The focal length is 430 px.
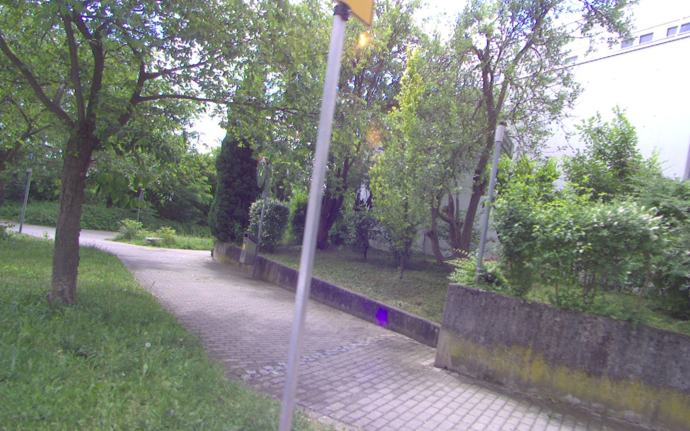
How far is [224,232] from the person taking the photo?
1530cm

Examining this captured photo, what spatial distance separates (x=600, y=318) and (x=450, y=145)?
3.91m

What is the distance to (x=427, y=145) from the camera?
8303 mm

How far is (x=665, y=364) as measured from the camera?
12.9ft

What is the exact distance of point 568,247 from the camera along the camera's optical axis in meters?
4.46

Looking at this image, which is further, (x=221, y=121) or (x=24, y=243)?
(x=24, y=243)

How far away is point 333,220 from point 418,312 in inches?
327

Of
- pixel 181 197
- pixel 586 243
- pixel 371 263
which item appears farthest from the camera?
pixel 181 197

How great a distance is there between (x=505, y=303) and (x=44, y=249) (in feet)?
41.5

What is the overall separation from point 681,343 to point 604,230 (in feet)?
4.01

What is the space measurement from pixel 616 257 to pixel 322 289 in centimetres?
582

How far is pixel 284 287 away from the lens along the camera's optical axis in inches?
418

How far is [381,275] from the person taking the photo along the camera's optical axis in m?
10.4

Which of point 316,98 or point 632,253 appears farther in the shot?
point 632,253

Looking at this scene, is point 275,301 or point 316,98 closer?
point 316,98

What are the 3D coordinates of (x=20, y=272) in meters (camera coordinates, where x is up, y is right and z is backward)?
(-0.99, -5.84, -7.88)

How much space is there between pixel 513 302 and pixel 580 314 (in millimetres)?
674

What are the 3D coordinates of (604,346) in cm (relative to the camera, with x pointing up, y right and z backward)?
(-129, 265, -422)

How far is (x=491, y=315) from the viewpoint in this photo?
4841 millimetres

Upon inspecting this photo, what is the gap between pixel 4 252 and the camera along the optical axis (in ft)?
34.4

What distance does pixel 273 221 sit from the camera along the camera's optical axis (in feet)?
43.8

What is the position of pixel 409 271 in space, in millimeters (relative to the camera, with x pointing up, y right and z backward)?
(-1379, 1658, -10858)

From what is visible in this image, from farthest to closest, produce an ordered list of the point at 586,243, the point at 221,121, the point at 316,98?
the point at 221,121
the point at 586,243
the point at 316,98
